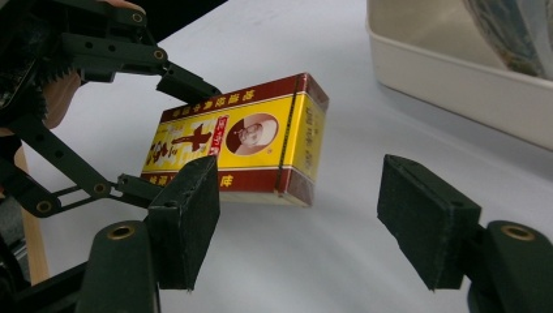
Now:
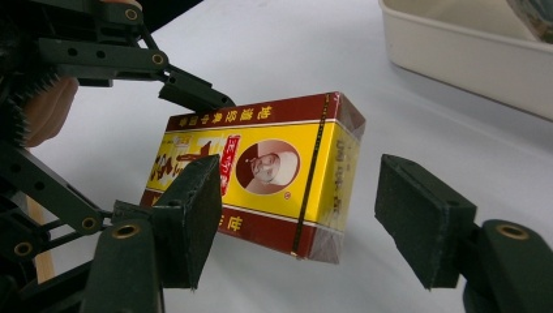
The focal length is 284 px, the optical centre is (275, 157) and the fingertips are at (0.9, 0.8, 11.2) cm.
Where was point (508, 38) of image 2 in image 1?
[479, 66]
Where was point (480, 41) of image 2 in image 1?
[456, 67]
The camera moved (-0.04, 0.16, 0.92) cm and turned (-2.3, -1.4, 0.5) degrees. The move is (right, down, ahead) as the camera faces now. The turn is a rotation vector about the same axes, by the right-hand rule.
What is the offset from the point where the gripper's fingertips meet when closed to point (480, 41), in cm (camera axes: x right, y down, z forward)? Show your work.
Match in image 1: (456, 67)
Lens distortion: small
With the camera's turn undone = (456, 67) rotated by (2.3, 1.4, -0.5) degrees = (468, 51)
Shift in x = 468 − 480 = -12 px
Pixels from centre = 468 − 275 = 193 px
Depth = (focal length × move right − pixels from centre × move ahead) / shift = (284 × (-0.04) − 193 × 0.92) / (-12) = (-11.36 − 177.56) / (-12) = -188.92 / (-12) = 15.7 cm
Right of the camera ≈ 11.5 cm
Down from the camera ≈ -6.5 cm
Offset = (right, down, depth) − fingertips = (11.5, -6.5, 15.7) − (0.9, 0.8, 11.2) = (10.6, -7.3, 4.5) cm
Is that point where the fingertips would close? no
